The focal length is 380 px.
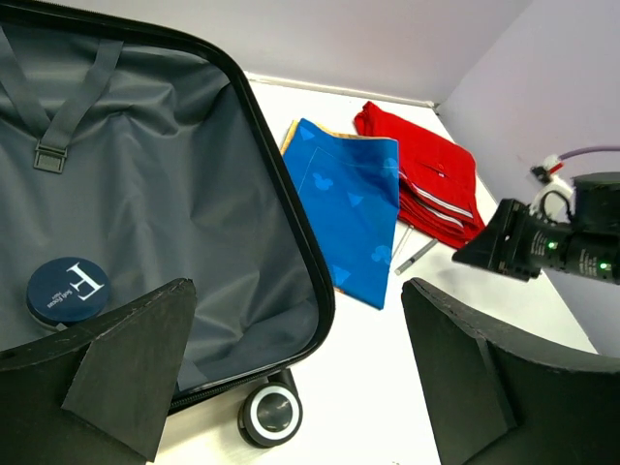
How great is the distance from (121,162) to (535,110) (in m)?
0.820

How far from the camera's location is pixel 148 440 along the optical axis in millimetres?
107

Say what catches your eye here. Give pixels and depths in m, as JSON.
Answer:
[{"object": "round dark blue tin", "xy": [65, 291], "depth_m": 0.343}, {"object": "black luggage wheel", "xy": [271, 415], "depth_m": 0.348}]

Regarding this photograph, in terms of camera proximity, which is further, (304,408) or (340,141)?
(340,141)

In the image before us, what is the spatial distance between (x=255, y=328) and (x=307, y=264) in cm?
8.9

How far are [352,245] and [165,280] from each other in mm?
269

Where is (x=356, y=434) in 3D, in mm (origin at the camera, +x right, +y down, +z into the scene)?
(49, 220, 421)

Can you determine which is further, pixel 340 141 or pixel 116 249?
pixel 340 141

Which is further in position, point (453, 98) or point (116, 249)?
point (453, 98)

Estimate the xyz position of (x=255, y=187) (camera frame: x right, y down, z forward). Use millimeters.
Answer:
(-67, -59, 441)

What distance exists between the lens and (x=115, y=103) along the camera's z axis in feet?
1.488

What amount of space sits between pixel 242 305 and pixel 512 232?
354 millimetres

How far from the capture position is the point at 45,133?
41.8 centimetres

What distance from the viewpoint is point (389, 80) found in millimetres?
865

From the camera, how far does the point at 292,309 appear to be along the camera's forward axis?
386 mm

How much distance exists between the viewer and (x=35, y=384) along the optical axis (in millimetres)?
65

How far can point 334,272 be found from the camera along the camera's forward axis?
1.702 feet

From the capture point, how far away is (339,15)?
66.8 cm
